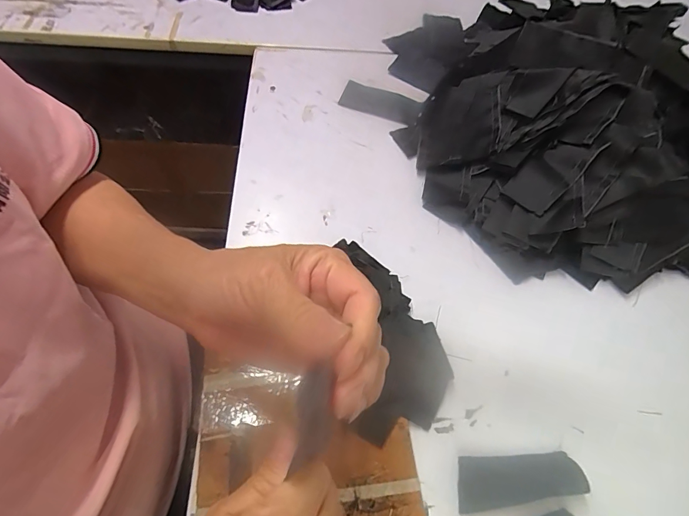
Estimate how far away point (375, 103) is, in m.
0.579
